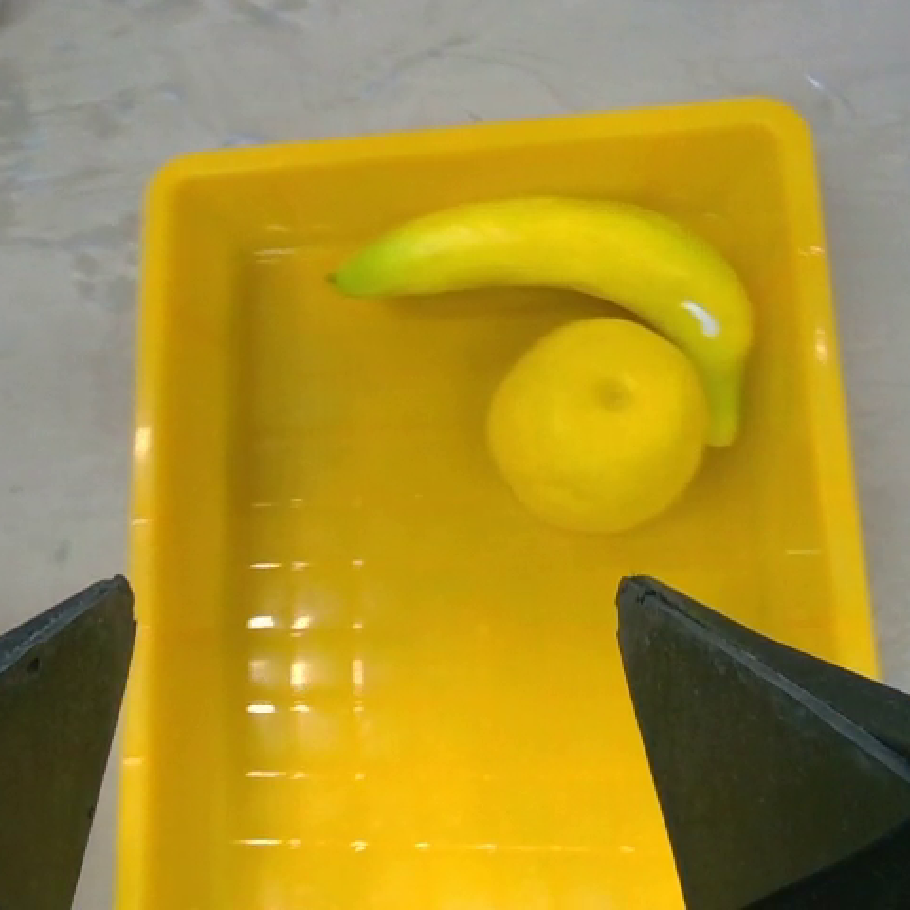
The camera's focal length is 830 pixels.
Operator: In a left-to-right mirrored copy of this picture, which half holds the round yellow fruit located at 601,412: right or left?
(1) left
(2) right
Robot: 1
Operator: Would the test x < width / 2 evaluate to true for the banana?
(1) yes
(2) no
Robot: 2
Operator: For someone behind the camera facing the same way, is the banana on their left-hand side?
(1) yes
(2) no
Robot: 2
